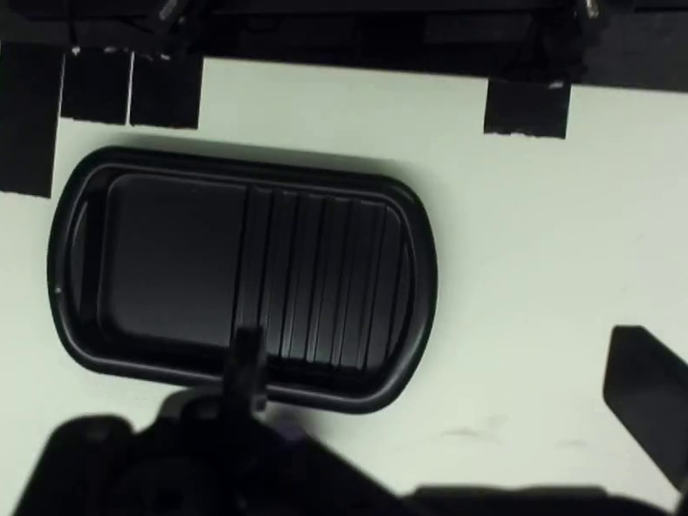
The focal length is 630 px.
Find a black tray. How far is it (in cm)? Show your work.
Location: (205, 244)
Edges: (48, 259), (434, 302)
Size in the image = √((434 - 48)² + (302 - 259)²) = 388 px
Actual size ≈ 26.1 cm
Depth = focal length × actual size / size in the image = 630 × 26.1 / 388 = 42.4 cm
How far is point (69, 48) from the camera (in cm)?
44.5
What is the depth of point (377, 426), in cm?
42.6
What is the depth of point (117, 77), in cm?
44.1
